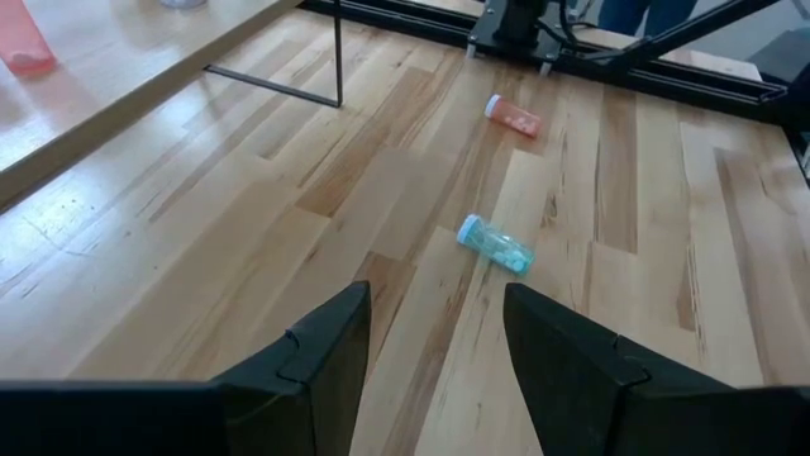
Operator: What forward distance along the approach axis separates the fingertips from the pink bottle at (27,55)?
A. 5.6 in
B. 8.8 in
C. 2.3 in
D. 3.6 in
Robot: A.
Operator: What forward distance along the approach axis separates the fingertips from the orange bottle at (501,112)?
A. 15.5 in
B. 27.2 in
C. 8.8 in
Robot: A.
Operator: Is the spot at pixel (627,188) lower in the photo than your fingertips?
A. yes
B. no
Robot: B.
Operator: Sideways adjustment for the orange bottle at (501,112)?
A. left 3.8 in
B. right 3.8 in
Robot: B.
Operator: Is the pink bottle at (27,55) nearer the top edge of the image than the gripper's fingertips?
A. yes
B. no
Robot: A.
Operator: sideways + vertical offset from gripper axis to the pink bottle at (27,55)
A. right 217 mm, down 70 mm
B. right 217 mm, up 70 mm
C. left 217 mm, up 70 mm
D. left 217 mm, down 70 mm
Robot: C.
